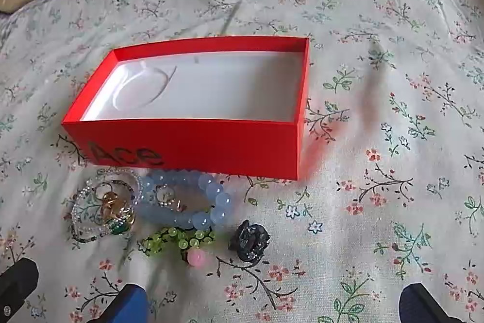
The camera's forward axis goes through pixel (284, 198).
Tell me the x, y and z of the pink bead as seen from the camera, in m, with x right, y down, z forward. (-0.051, 0.035, 0.178)
Where would the small black clip be in the camera's coordinate system (x right, y down, z forward)? Give x, y, z in m. (-0.017, 0.023, 0.177)
